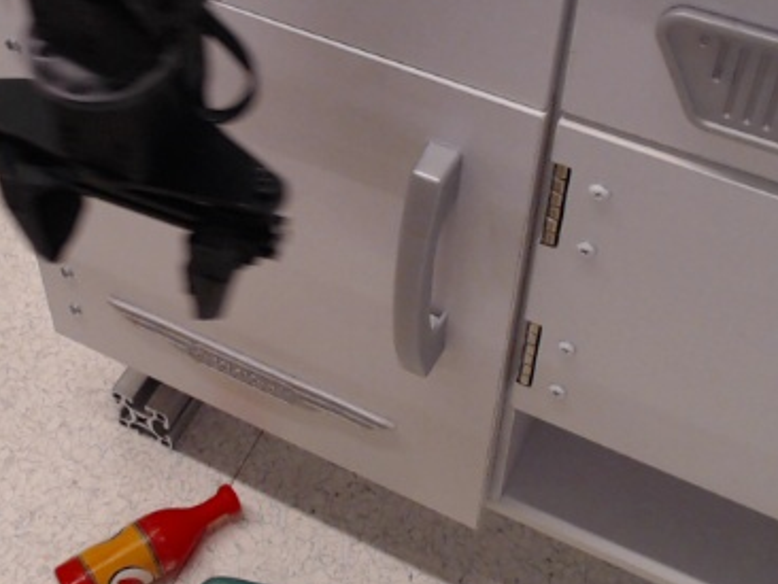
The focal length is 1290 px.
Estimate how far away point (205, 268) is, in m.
0.390
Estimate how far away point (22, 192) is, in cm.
39.7
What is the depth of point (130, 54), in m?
0.331
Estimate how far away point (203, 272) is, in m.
0.393
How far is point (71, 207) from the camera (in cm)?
43.5
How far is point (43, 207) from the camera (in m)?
0.412
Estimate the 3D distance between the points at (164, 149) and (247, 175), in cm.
2.6
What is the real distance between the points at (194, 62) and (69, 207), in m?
0.083
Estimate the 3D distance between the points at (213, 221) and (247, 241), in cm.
1.4
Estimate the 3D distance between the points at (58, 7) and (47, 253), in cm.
13.1
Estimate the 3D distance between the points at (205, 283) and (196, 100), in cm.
5.7
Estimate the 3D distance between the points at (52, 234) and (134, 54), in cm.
11.3
